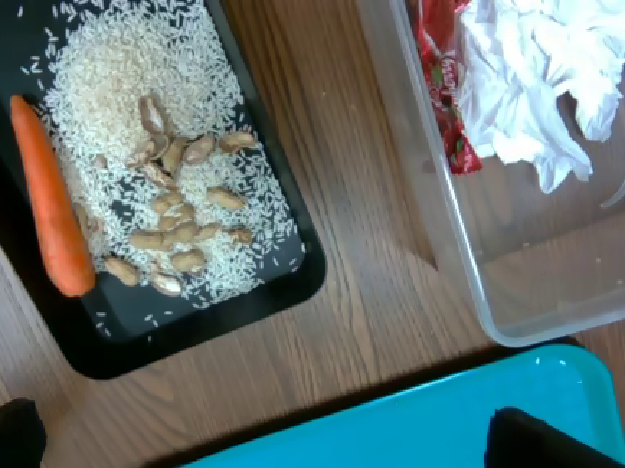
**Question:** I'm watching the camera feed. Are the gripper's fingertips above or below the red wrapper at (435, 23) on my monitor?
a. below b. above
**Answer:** a

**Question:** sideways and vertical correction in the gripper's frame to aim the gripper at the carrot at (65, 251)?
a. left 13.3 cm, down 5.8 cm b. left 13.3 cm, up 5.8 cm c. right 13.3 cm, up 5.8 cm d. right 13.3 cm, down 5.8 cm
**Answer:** a

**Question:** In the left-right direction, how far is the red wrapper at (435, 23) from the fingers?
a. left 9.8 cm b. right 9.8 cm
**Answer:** b

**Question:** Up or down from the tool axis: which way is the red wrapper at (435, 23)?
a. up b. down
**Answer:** a

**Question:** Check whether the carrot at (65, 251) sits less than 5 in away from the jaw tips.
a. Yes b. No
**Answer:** b

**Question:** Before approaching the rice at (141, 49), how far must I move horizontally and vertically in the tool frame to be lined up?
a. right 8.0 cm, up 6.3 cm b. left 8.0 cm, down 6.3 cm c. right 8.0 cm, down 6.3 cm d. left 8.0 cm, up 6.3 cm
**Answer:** d

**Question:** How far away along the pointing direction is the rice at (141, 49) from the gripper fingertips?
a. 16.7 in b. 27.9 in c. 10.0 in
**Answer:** c

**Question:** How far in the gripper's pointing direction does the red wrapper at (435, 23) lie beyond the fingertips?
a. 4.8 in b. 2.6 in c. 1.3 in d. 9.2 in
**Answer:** d

